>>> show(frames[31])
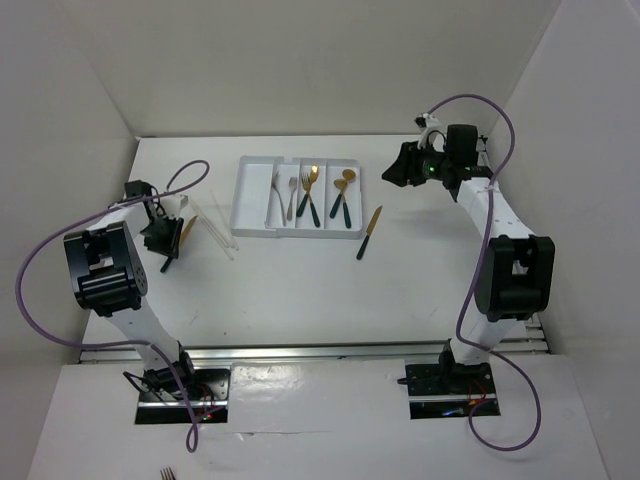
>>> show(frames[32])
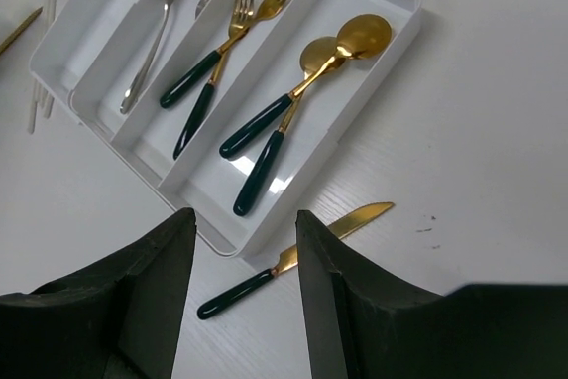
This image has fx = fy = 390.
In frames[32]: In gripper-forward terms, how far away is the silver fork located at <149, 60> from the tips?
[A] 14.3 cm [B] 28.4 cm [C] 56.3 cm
[B] 28.4 cm

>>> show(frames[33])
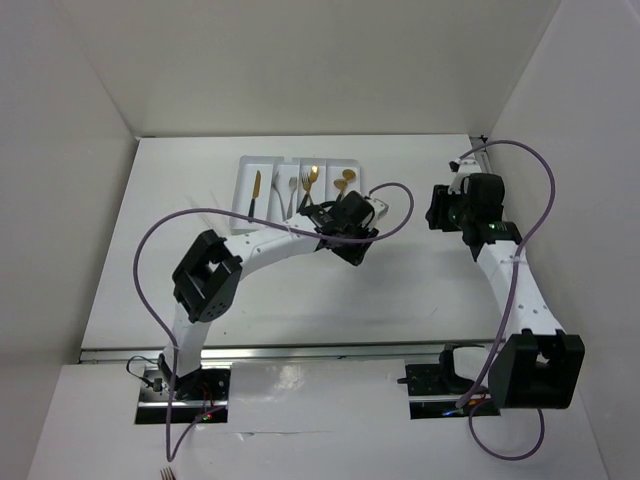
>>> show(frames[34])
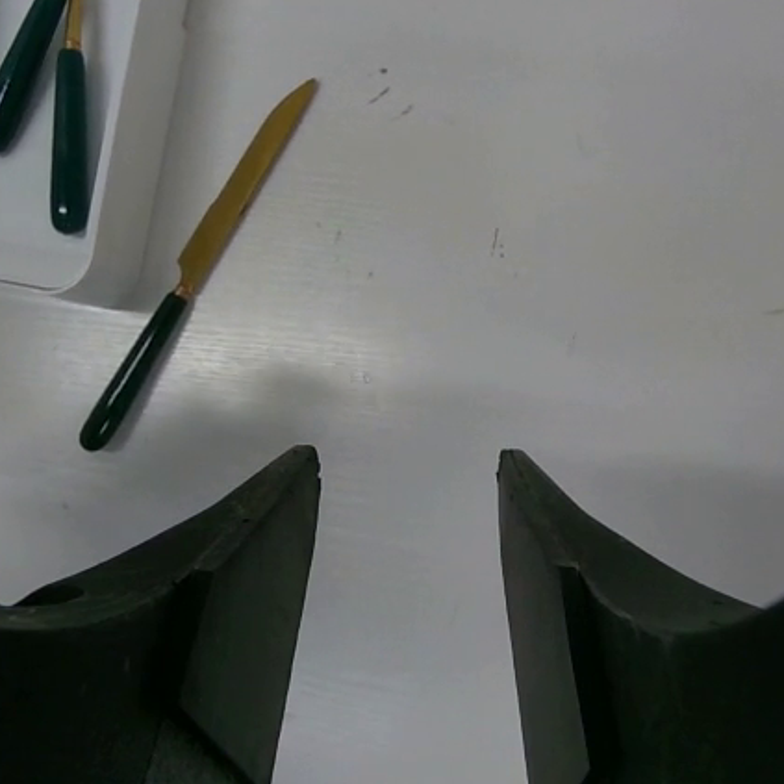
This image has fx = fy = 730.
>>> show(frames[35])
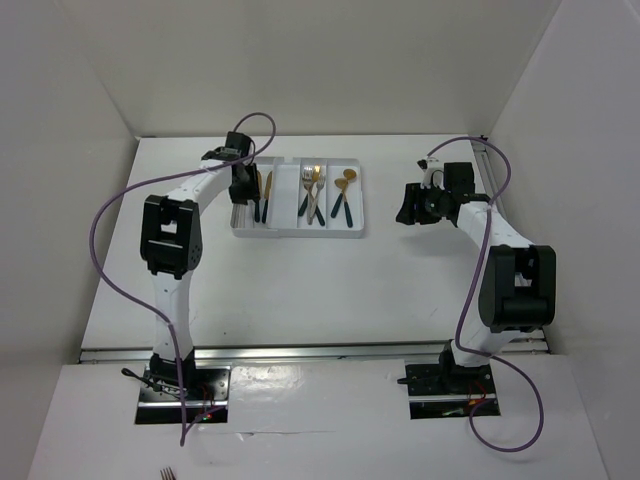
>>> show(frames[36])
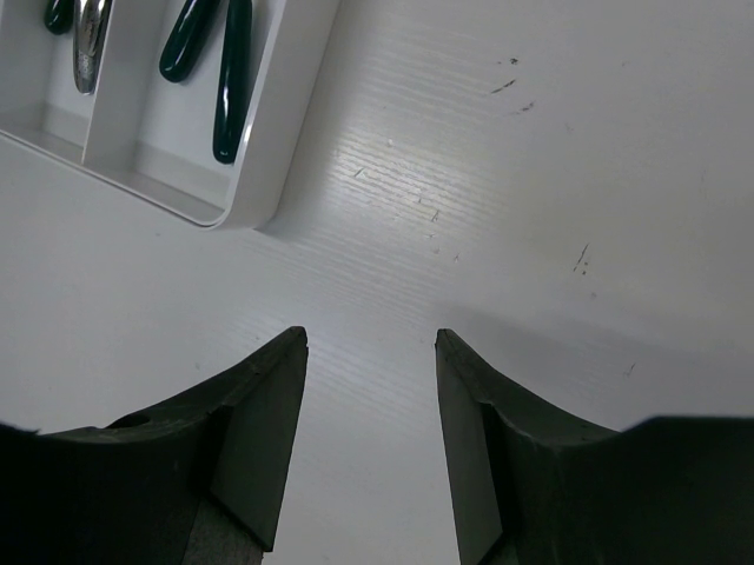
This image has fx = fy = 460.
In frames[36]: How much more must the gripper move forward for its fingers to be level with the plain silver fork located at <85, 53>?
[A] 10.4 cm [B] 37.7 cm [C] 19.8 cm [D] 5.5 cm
[C] 19.8 cm

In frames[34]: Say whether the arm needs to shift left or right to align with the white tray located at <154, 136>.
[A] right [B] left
[B] left

